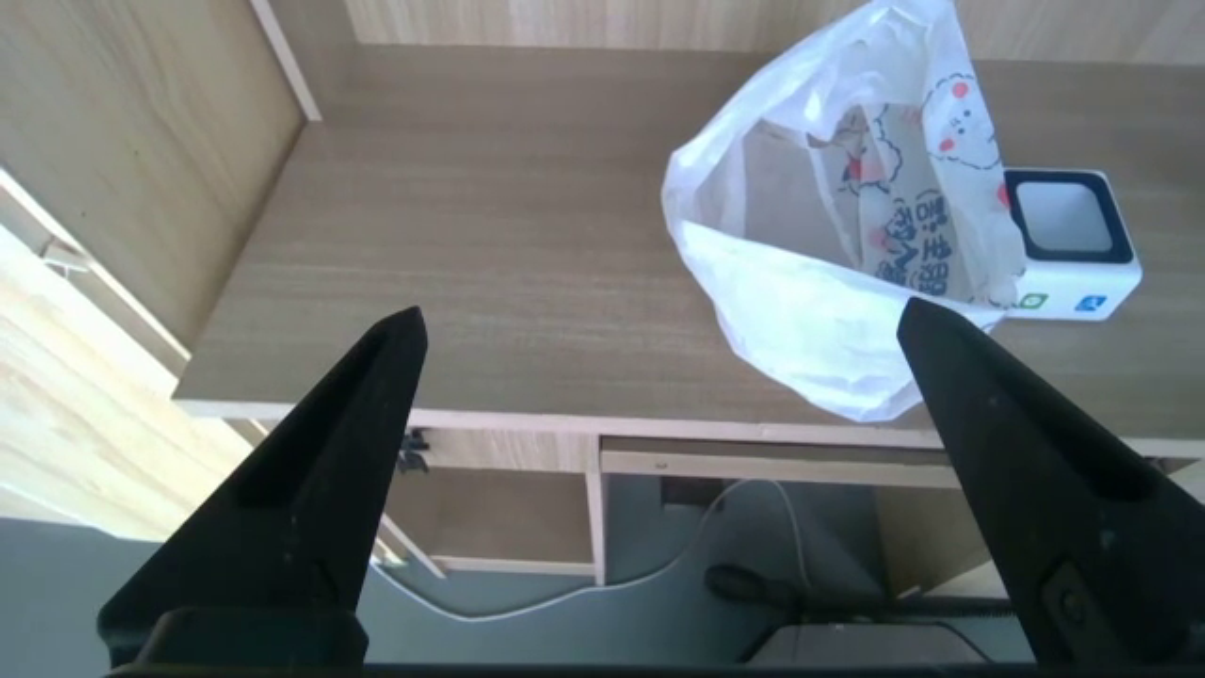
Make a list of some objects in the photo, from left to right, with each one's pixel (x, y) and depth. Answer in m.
1. white plastic bag: [857, 174]; 0.565 m
2. white box: [1083, 262]; 0.459 m

